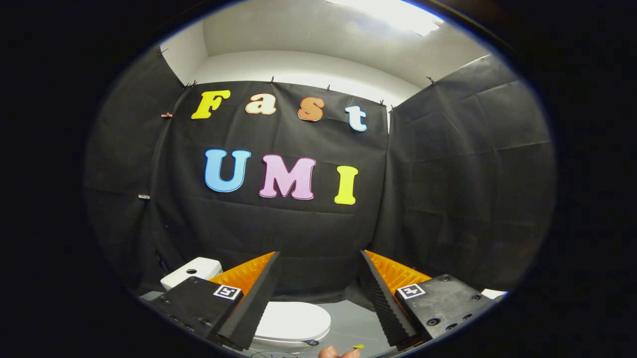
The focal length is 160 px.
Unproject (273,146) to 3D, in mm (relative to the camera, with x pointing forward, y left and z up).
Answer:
(1075, 340, 314)

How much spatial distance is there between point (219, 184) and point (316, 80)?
4.555 ft

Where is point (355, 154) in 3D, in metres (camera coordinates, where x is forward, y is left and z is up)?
(1.251, -0.256, 0.283)

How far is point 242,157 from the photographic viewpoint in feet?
3.269

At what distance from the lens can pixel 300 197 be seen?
1.084 m

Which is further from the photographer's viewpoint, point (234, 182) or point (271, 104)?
point (271, 104)

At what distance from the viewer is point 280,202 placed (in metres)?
1.036

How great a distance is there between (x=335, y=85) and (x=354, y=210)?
134.9cm

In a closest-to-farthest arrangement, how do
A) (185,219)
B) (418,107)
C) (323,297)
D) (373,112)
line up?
(185,219)
(418,107)
(323,297)
(373,112)

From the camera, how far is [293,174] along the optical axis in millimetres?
1093

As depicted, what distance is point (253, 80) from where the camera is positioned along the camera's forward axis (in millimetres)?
1066

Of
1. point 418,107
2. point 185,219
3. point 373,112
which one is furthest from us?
point 373,112

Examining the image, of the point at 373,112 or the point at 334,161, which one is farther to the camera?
the point at 373,112

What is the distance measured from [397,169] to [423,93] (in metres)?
0.766

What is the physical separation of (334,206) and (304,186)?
270mm

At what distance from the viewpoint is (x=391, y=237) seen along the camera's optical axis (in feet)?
3.585

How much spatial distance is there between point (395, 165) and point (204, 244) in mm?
1599

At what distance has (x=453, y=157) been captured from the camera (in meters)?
0.670

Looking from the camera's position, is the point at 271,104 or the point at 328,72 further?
the point at 328,72

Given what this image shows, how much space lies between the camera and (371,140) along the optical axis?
1308 millimetres

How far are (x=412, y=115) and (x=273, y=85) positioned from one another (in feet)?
3.947

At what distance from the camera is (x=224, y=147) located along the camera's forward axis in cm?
96.3

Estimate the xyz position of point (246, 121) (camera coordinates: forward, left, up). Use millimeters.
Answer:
(1031, 564, 546)
